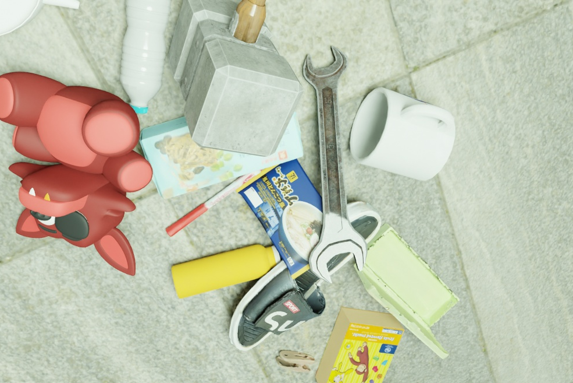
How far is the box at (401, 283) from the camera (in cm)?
74.9
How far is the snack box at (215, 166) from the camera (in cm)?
61.3
